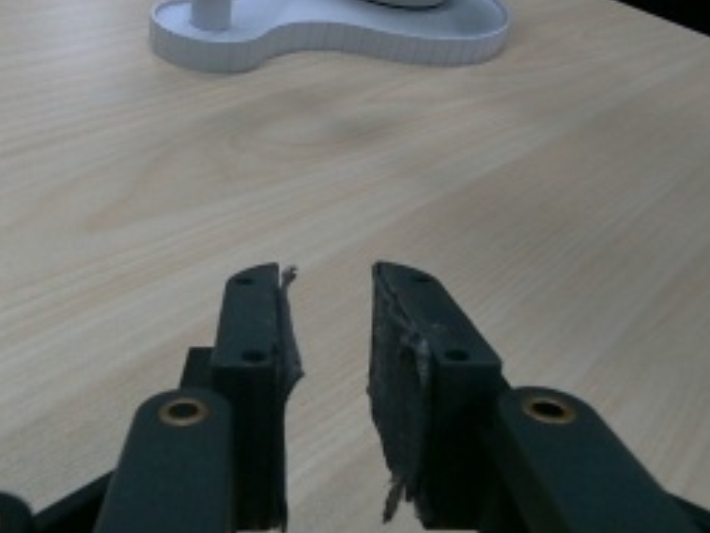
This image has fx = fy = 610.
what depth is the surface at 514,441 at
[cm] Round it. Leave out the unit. 7
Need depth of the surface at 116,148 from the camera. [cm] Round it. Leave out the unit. 22
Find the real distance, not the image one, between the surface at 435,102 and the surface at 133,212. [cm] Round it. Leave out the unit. 17
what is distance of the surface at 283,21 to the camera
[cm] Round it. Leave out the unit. 31
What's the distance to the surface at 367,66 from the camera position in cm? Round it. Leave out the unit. 33
